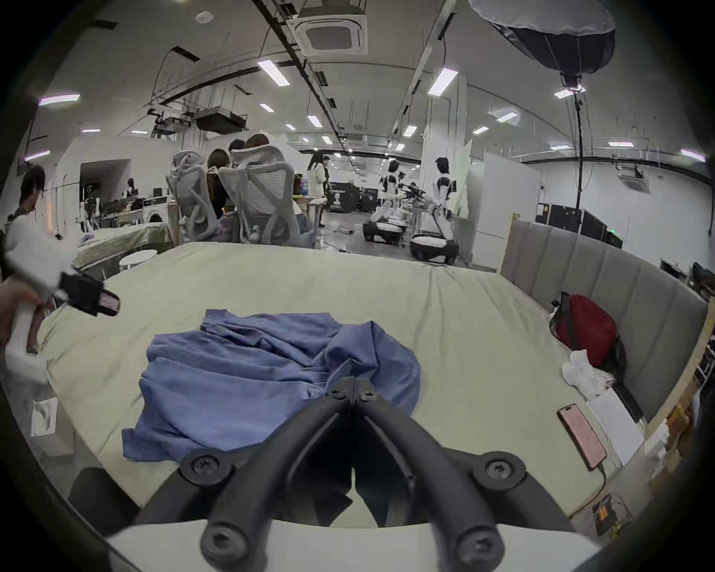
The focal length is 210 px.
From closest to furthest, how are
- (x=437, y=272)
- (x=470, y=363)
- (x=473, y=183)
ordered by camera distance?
(x=470, y=363), (x=437, y=272), (x=473, y=183)

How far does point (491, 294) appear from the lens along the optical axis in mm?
774

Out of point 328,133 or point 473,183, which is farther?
point 328,133

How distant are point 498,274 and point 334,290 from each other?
96.1 centimetres

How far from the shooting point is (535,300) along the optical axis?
74.0cm

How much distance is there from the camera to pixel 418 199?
3.049m

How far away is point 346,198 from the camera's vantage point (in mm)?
6995

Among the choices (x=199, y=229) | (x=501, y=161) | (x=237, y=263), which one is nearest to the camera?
(x=237, y=263)

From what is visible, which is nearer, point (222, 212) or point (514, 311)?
point (514, 311)

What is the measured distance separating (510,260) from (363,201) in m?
6.726

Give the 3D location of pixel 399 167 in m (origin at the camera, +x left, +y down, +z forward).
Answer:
(-0.761, -2.156, 3.419)

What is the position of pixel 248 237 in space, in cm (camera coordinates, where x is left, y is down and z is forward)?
(67.9, -30.4, 119.7)

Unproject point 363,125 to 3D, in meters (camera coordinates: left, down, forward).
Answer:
(-0.216, -5.949, 6.409)

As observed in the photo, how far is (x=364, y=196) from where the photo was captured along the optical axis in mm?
6949

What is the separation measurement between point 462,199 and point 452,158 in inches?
105.54

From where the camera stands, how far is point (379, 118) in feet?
19.799

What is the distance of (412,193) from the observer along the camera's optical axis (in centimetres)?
292.4

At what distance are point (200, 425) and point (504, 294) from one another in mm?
1047

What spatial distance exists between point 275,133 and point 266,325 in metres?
8.406

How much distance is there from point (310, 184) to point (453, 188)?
2317mm

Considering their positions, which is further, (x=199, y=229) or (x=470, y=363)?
(x=199, y=229)

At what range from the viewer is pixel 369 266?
927 mm

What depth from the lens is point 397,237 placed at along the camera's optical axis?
3.653 meters
